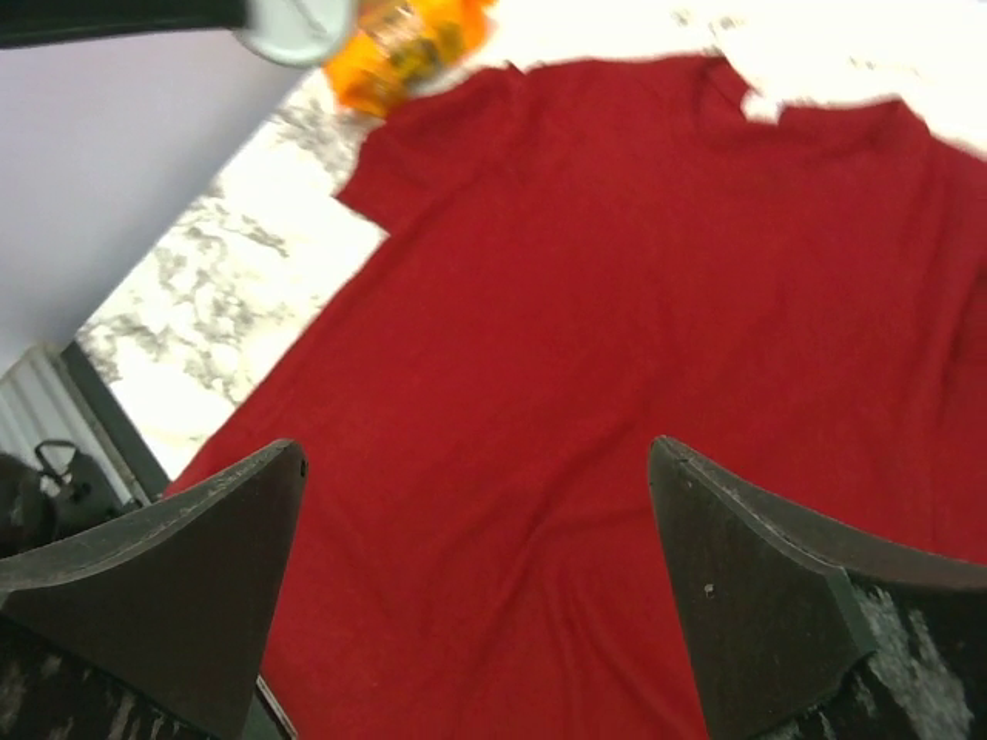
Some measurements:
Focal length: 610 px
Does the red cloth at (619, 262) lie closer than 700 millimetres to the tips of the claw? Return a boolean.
True
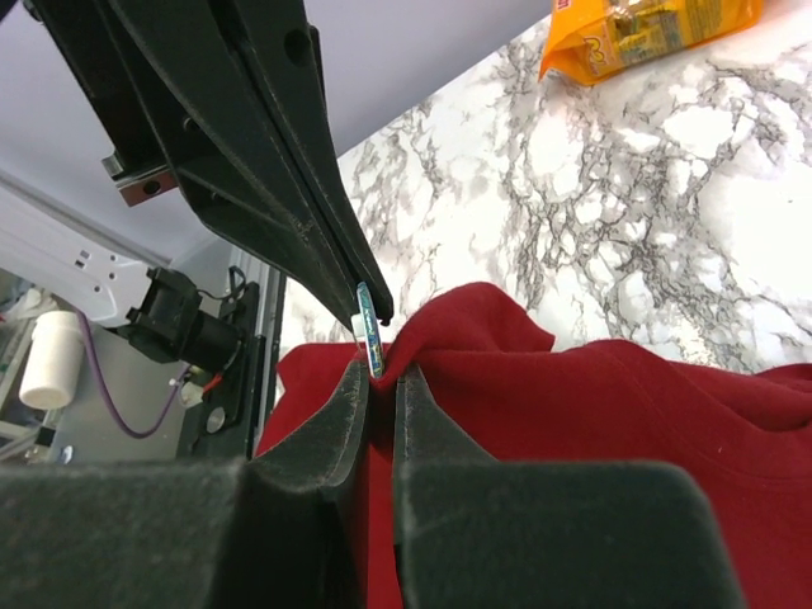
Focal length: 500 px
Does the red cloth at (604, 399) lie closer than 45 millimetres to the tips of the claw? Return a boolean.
False
